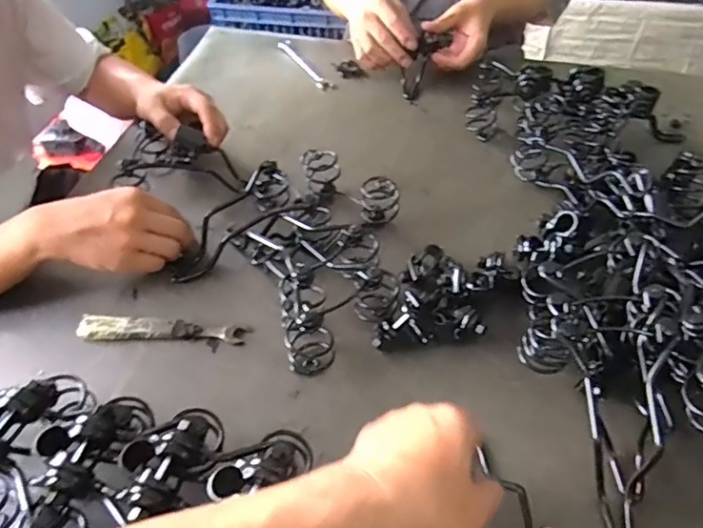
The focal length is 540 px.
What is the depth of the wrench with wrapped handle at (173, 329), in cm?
54.1
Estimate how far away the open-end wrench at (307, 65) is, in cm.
91.4
